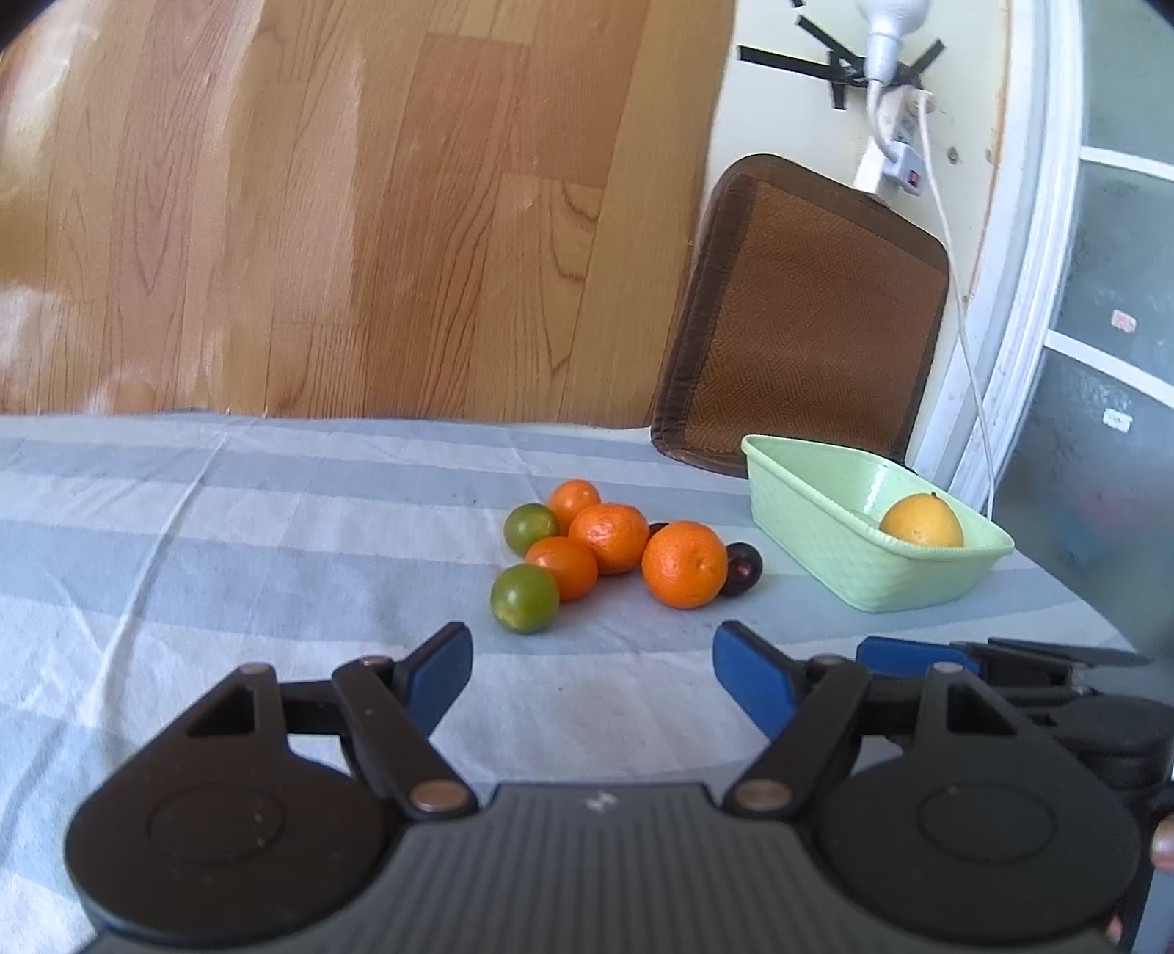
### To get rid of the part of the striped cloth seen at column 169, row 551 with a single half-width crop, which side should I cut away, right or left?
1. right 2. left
2

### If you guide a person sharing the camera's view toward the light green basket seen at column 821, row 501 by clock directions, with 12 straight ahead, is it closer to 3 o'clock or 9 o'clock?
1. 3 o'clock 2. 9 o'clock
1

